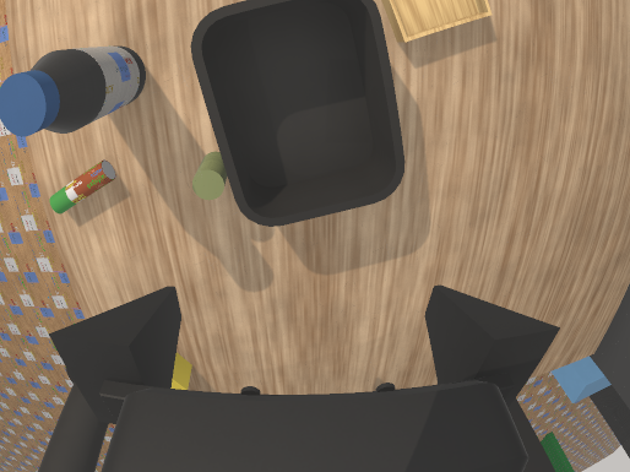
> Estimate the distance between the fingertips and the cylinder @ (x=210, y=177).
Roughly 13.6 centimeters.
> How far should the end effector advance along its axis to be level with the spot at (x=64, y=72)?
Estimated 6.4 centimeters.
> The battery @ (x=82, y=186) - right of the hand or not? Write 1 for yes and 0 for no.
0
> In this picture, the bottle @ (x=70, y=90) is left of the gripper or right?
It's left for the bottle @ (x=70, y=90).
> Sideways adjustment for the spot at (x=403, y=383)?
My estimate is 14.7 centimeters right.
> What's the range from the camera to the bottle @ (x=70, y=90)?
15.8 centimeters from the camera.
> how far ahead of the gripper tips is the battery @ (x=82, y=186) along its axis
Around 14.3 centimeters forward.
